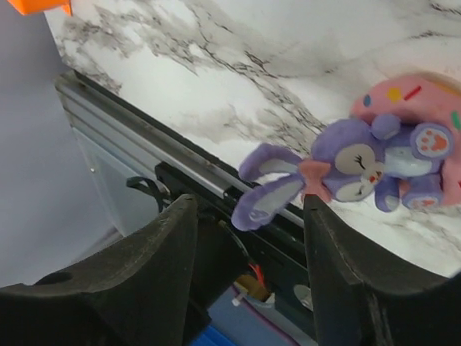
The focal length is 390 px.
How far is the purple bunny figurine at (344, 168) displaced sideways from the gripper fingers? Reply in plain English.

The lateral offset of the purple bunny figurine at (344, 168) from the gripper fingertips is 1.5 in to the right.

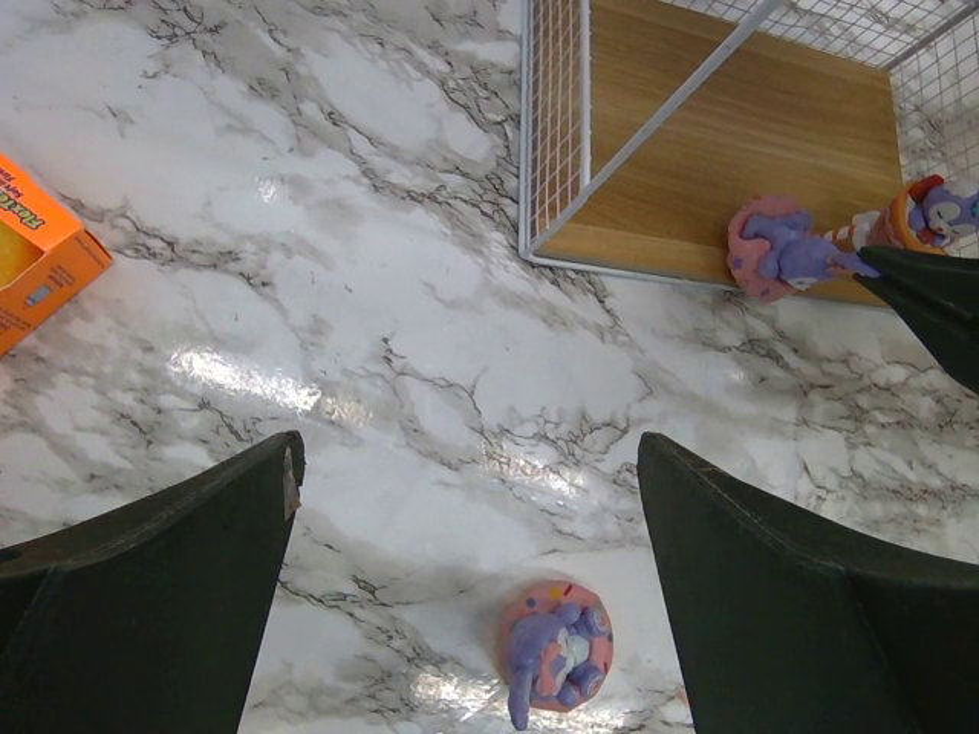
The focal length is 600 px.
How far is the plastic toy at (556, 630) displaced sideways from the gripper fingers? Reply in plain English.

The lateral offset of the plastic toy at (556, 630) from the gripper fingertips is 1.4 in to the right.

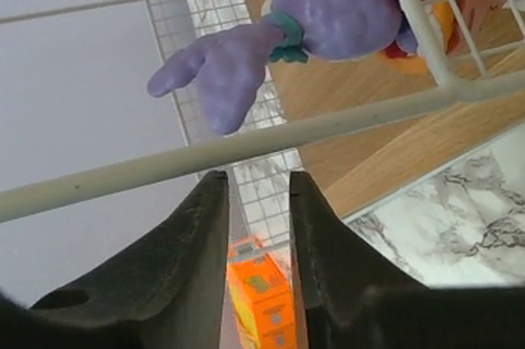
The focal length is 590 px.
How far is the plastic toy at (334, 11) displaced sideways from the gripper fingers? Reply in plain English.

The lateral offset of the plastic toy at (334, 11) from the gripper fingertips is 0.7 in to the right.

